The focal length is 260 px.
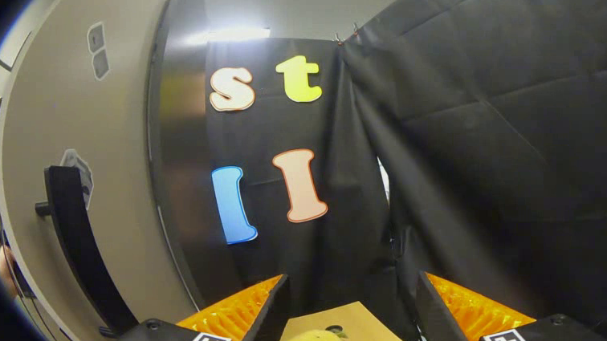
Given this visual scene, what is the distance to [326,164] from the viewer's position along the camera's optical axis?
1.073 meters

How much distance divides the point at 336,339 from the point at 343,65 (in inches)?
51.40

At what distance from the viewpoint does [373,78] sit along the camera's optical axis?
97.5 centimetres

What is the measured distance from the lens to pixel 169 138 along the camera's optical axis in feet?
1.060

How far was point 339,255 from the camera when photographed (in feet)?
3.201

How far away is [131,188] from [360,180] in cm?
87.5

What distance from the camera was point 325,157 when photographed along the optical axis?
1.082 meters

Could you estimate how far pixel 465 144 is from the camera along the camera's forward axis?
56.0cm

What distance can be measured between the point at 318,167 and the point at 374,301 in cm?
68.4

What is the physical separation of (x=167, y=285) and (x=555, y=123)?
72.0 cm

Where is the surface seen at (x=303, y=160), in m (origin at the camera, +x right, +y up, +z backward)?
(0.001, 0.044, -1.044)

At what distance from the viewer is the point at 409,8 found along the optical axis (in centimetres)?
70.8

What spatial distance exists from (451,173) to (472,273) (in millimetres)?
333

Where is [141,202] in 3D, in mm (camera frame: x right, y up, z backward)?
(-195, -41, -260)

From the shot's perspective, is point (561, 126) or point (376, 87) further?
point (376, 87)

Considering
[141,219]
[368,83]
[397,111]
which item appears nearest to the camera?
[141,219]

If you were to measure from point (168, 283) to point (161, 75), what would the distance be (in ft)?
0.976

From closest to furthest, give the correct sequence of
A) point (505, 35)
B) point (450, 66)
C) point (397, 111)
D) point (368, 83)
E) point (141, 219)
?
point (141, 219) → point (505, 35) → point (450, 66) → point (397, 111) → point (368, 83)

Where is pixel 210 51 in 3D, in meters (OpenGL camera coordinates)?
(-0.464, 0.620, -1.044)

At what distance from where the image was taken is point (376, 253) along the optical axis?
953mm

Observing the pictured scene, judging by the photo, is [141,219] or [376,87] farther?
[376,87]

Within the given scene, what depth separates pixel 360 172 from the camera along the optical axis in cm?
101.8

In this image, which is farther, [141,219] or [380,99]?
[380,99]
